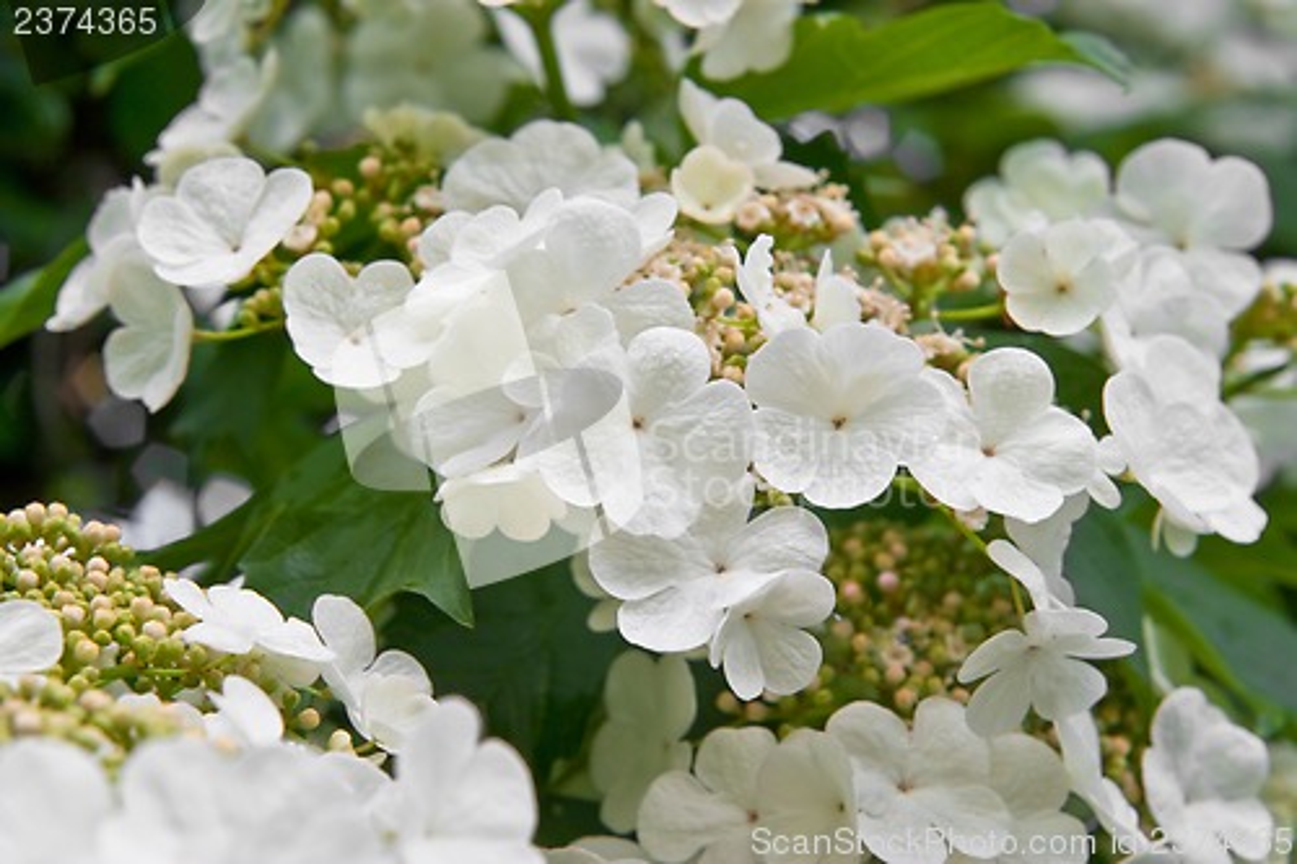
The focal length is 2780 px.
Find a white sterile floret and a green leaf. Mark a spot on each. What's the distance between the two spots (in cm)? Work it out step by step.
White sterile floret: pixel (704, 569), depth: about 28.9 cm
Green leaf: pixel (333, 540), depth: about 31.5 cm
Gap in the image plane: about 4.2 cm
Depth gap = 31.5 - 28.9 = 2.6 cm
Straight-line distance = sqrt(gap in the image plane^2 + depth gap^2) = sqrt(4.2^2 + 2.6^2) = 4.9 cm
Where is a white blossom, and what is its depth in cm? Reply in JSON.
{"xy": [221, 219], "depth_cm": 32.4}
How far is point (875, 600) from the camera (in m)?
0.323
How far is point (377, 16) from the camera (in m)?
0.396
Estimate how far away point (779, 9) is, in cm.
35.9
